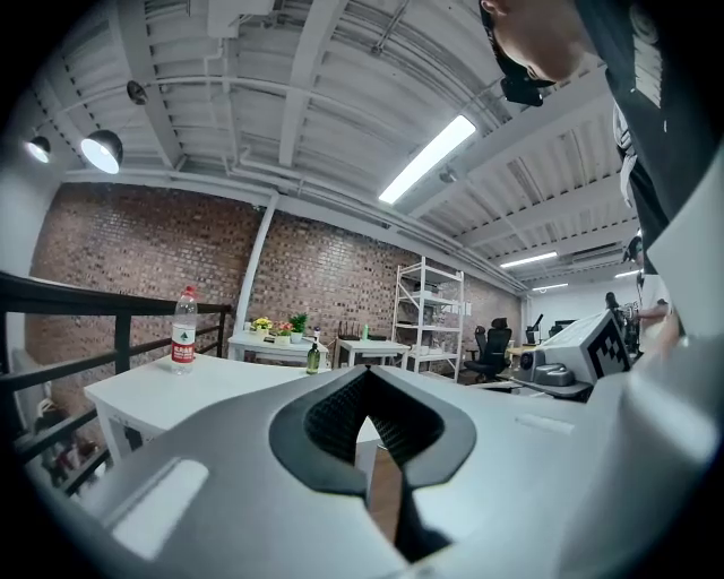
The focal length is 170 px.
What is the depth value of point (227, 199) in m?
1.80 m
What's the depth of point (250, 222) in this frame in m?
1.93 m
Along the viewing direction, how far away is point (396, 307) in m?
2.67 m
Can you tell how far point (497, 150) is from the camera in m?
1.12 m
